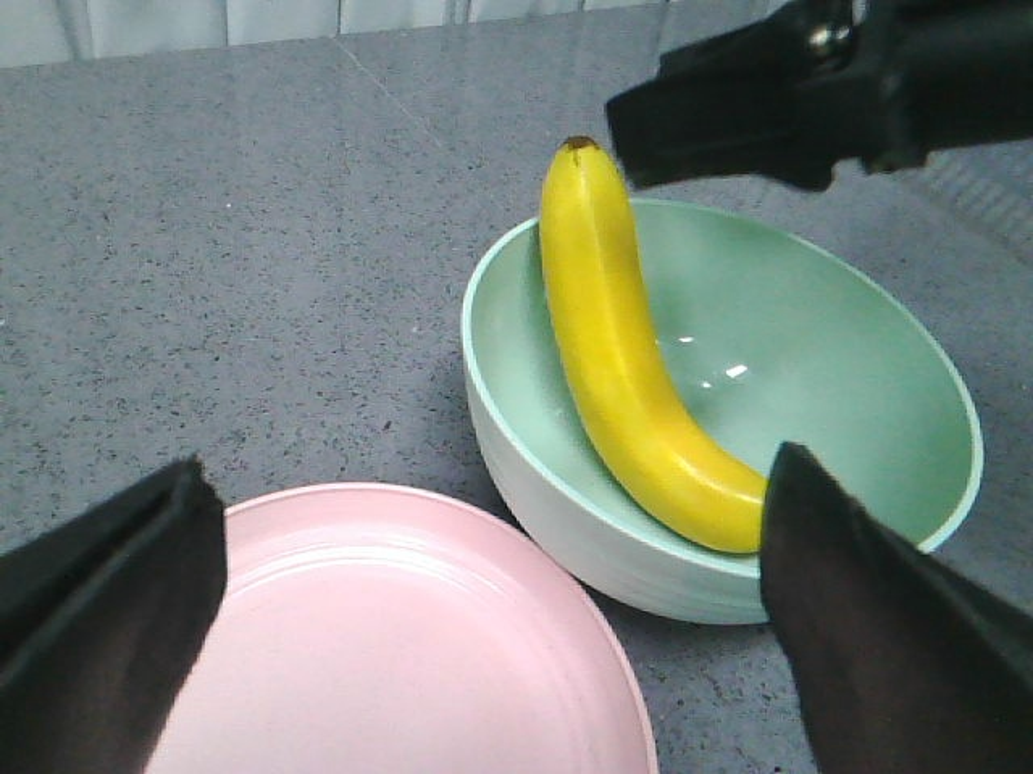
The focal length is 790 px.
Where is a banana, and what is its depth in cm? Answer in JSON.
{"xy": [690, 484], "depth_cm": 30.7}
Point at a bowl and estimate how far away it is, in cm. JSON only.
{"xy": [786, 347], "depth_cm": 37.6}
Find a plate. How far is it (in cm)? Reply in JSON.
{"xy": [396, 632], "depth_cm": 29.2}
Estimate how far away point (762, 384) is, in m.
0.384
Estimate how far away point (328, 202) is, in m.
0.489
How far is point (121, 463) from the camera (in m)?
0.331
